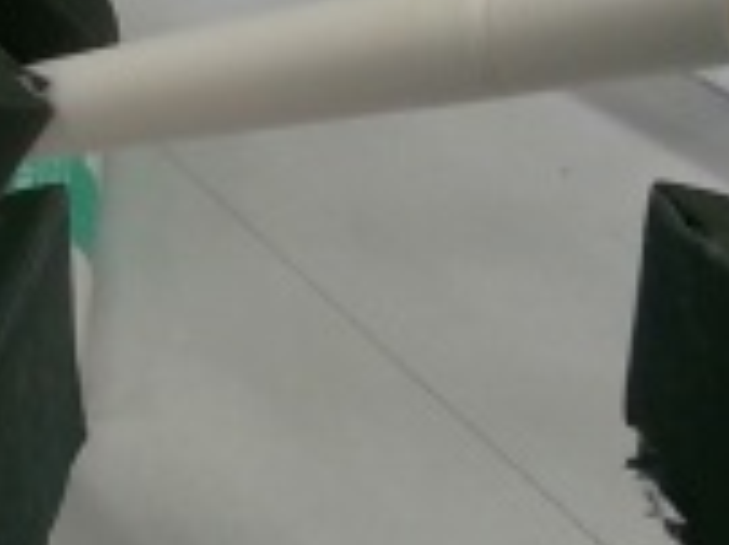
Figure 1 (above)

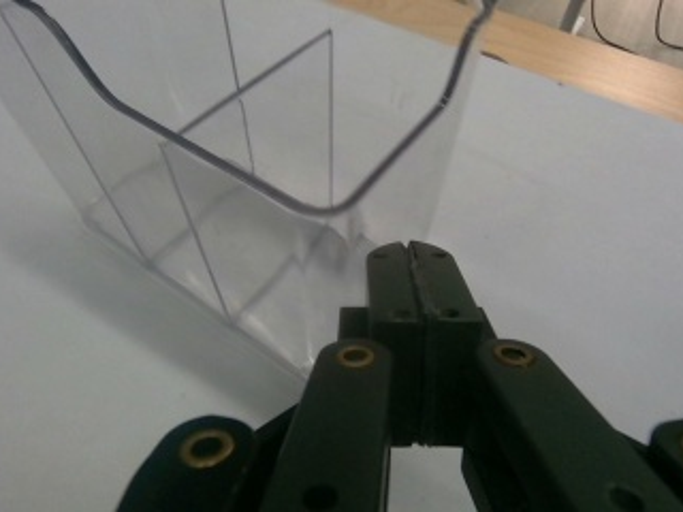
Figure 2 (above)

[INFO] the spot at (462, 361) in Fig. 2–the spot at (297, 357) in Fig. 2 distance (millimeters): 86
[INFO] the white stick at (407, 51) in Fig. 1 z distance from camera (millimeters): 117
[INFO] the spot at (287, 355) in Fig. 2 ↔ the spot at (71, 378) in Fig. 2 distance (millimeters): 68
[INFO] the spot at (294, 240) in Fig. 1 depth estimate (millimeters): 236
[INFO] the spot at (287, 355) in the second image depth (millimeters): 156
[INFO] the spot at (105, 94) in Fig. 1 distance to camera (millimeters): 135
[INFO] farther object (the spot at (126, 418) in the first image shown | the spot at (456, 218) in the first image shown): spot at (456, 218) in the first image shown
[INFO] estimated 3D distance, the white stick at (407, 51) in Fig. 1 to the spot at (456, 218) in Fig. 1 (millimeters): 123
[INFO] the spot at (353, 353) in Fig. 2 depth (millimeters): 72
